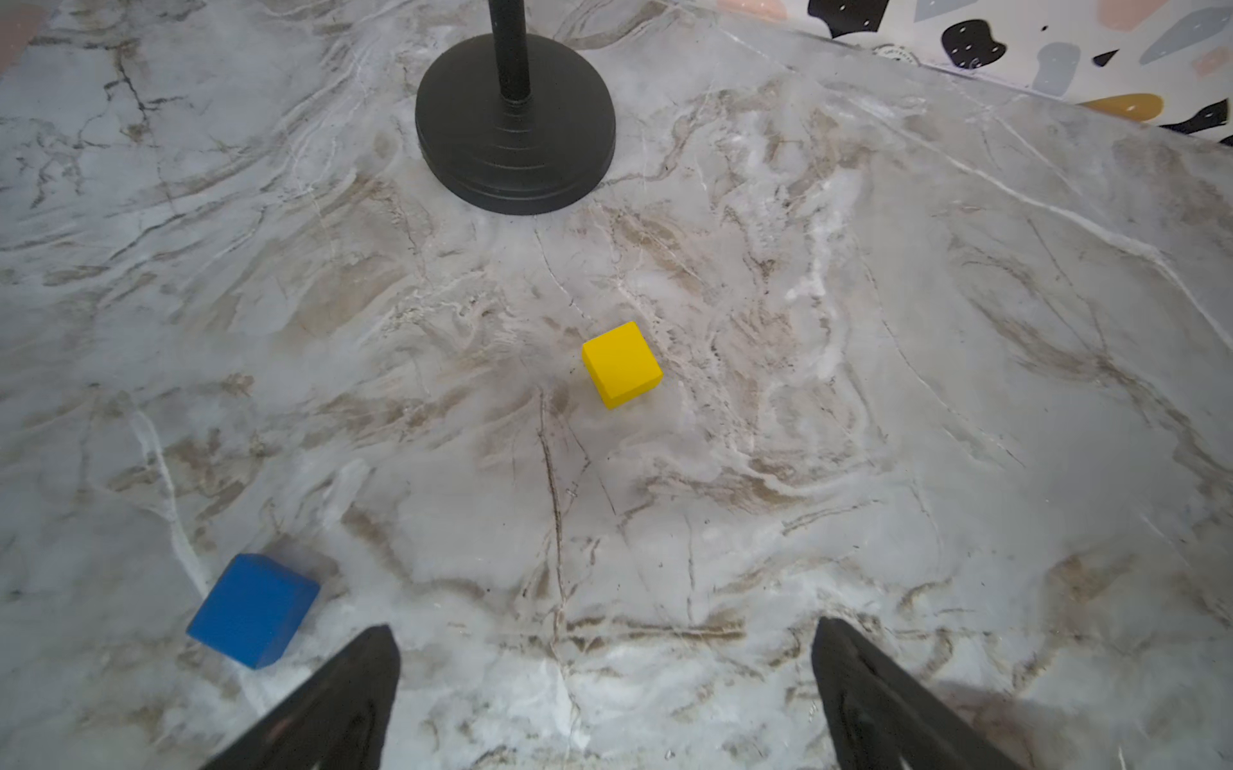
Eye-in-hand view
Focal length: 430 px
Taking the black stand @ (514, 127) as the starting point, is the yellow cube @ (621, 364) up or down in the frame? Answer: down
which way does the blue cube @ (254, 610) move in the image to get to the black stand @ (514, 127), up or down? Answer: up
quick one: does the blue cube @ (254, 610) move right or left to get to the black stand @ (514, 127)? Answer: right
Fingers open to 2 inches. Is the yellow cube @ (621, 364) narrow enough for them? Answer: yep
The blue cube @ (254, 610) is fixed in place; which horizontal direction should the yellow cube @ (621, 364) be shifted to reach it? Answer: left
